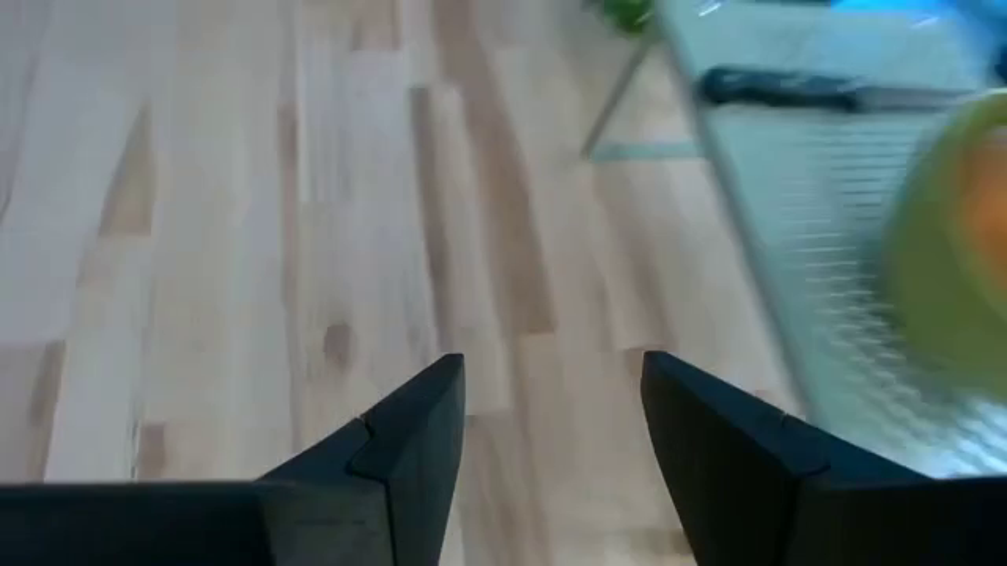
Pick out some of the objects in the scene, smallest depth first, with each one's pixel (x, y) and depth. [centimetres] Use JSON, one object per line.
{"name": "green bowl", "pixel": [949, 305], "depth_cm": 17.9}
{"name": "black handled knife", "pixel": [719, 84], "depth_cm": 27.0}

